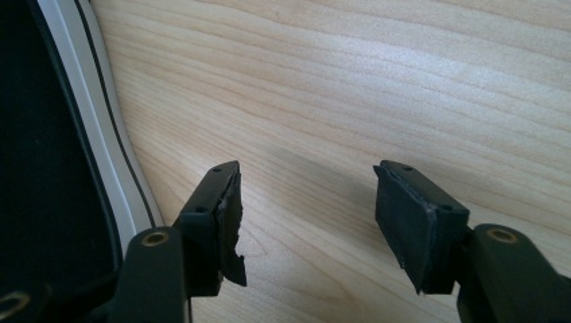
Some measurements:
range the surface at (424, 167) to the surface at (391, 232) (cm) = 4
camera depth of the surface at (279, 85) (cm) = 13
distant one of the surface at (391, 232), the surface at (424, 167) = surface at (424, 167)
viewer distance to the surface at (337, 148) (cm) = 13
